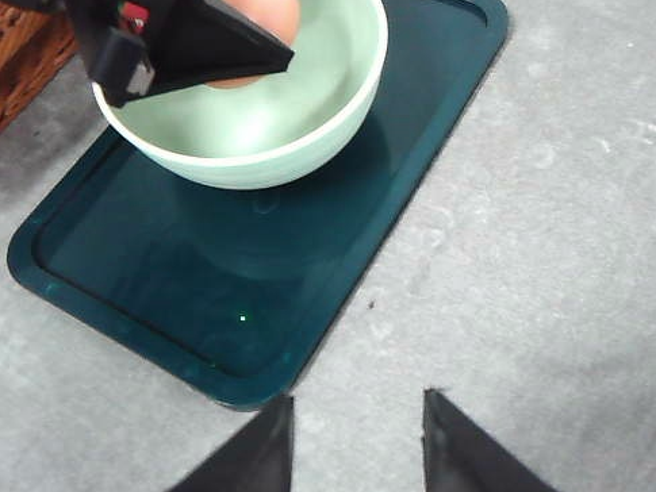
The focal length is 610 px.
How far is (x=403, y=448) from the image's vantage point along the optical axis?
9.95 inches

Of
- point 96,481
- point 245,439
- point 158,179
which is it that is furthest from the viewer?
point 158,179

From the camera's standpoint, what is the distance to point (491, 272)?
28.3 cm

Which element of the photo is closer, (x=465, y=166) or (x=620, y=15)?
(x=465, y=166)

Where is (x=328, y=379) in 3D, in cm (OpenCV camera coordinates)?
(0.0, 5.9, 27.0)

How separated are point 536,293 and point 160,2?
0.196 metres

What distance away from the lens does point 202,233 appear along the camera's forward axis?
12.09 inches

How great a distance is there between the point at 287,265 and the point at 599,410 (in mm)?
152

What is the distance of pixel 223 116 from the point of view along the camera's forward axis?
32.8cm

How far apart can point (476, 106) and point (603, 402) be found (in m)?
0.164

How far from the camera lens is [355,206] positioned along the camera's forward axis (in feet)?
0.997

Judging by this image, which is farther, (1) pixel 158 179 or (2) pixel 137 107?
(1) pixel 158 179

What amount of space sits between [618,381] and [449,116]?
153 mm

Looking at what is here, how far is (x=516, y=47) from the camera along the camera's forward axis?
0.342 m

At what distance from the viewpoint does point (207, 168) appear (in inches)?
10.22

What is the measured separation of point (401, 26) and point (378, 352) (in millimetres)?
193

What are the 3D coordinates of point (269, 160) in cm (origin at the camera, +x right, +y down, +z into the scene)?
(-2.4, -3.6, 25.7)

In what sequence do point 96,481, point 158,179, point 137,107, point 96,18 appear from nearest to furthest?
1. point 96,18
2. point 96,481
3. point 137,107
4. point 158,179

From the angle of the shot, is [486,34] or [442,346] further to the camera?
[486,34]

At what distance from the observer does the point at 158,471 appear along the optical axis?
0.853ft

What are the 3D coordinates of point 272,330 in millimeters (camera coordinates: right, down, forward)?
(-25, 39, 279)

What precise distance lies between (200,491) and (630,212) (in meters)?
0.265

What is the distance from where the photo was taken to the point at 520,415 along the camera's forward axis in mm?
253
